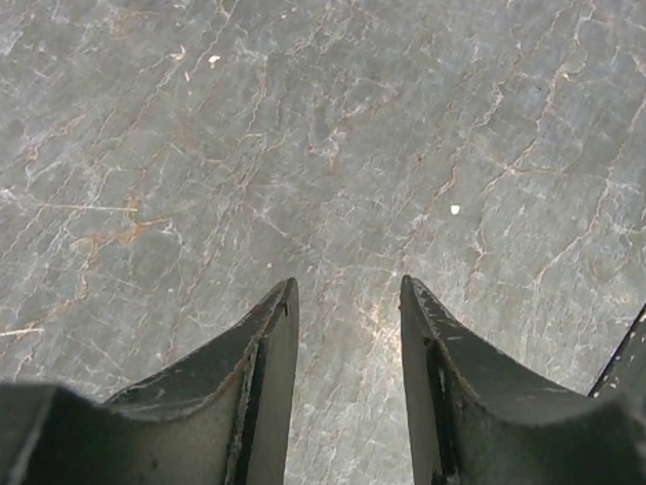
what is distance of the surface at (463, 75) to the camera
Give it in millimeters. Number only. 409
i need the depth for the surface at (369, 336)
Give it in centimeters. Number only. 35.0
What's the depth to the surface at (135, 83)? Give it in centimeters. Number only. 37.5
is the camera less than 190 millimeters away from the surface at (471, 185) no
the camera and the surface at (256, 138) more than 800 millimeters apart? no
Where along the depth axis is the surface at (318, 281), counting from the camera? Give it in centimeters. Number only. 35.5
